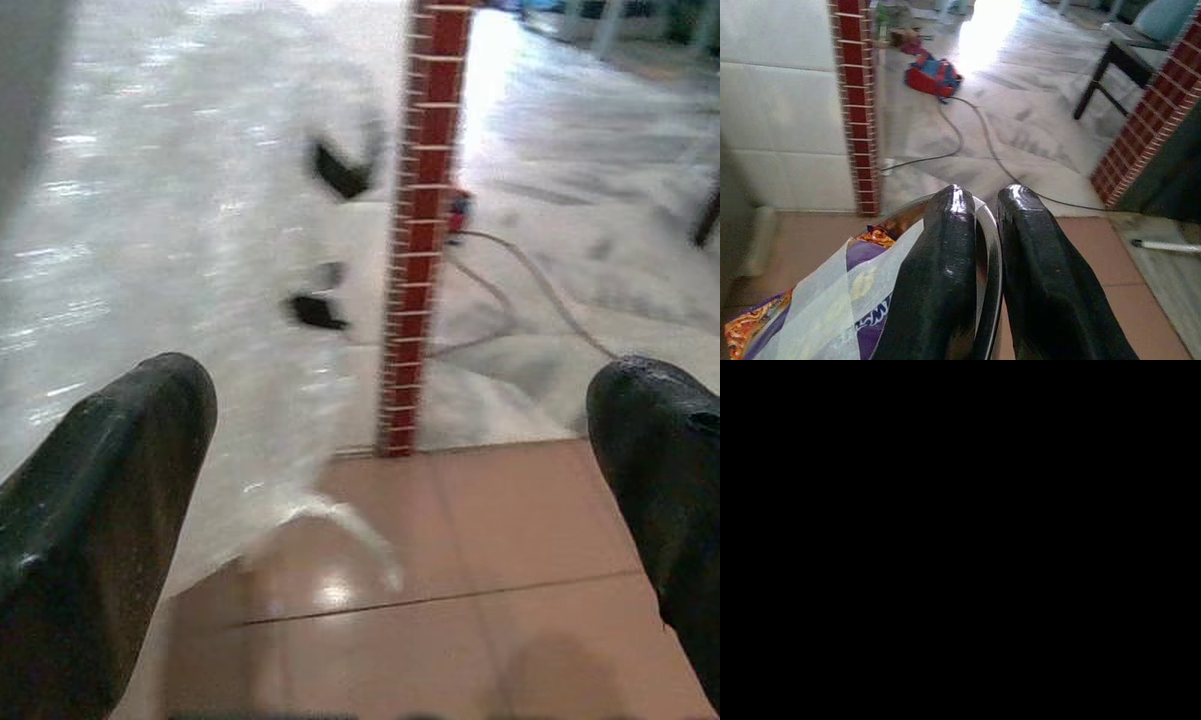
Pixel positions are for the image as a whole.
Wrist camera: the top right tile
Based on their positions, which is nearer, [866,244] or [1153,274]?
[866,244]

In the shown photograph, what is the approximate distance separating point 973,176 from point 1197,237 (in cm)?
86.7

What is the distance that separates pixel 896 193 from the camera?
104.3 cm

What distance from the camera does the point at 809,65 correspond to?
0.627m

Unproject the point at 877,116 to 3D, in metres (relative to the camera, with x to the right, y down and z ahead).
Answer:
(-0.215, -0.161, 0.784)

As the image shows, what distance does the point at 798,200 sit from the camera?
902mm

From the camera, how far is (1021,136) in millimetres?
1399

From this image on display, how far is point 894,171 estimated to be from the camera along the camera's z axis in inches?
43.83

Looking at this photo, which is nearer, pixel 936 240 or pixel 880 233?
pixel 936 240

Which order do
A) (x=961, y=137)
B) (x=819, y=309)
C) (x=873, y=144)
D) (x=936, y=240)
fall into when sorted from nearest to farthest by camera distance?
(x=936, y=240), (x=819, y=309), (x=873, y=144), (x=961, y=137)

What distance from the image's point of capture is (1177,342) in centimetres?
85.2

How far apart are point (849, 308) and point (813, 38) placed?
2.033ft

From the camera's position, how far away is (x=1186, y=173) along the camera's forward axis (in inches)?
39.47

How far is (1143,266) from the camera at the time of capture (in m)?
0.995

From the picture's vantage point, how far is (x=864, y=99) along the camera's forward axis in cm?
69.2

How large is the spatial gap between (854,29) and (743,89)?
28.2 cm

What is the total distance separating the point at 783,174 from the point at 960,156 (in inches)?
25.08

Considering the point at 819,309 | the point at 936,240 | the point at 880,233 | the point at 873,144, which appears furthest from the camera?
the point at 873,144

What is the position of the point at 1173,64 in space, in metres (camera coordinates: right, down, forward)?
(0.616, -0.331, 0.876)

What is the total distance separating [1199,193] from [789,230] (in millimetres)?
1372

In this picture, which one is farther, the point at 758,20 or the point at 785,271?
the point at 785,271

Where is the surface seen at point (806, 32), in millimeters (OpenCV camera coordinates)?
(-300, -282, 583)

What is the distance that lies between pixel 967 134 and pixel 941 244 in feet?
4.267
